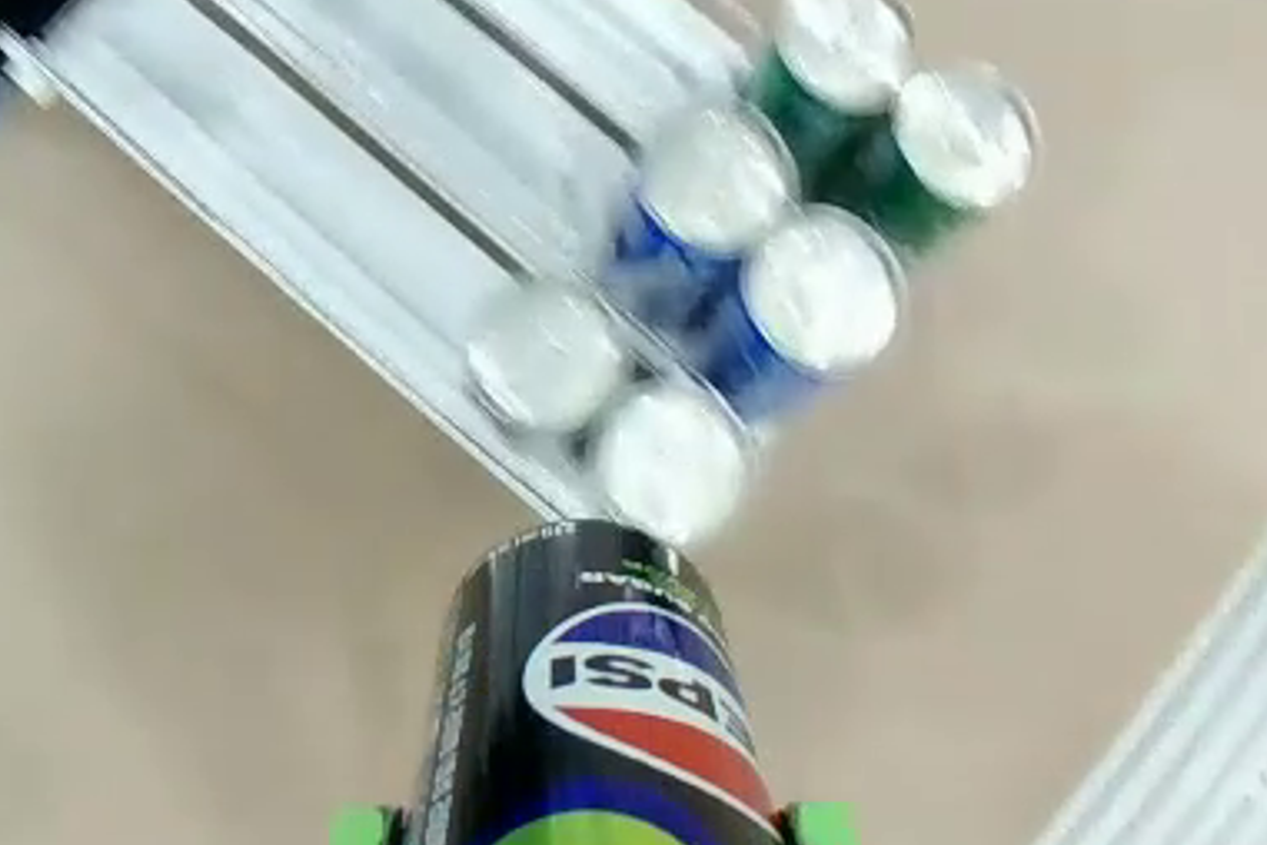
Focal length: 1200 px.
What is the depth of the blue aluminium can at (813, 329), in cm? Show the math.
Actual size ≈ 4.7 cm
Opposite edges: (750, 266), (856, 372)
Apparent size = √((856 − 750)² + (372 − 266)²) = 150 px
Distance = focal length × actual size ÷ apparent size = 1200 × 4.7 ÷ 150 = 37.6 cm
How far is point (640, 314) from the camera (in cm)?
47.5
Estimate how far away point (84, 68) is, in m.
0.500
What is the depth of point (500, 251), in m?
0.506
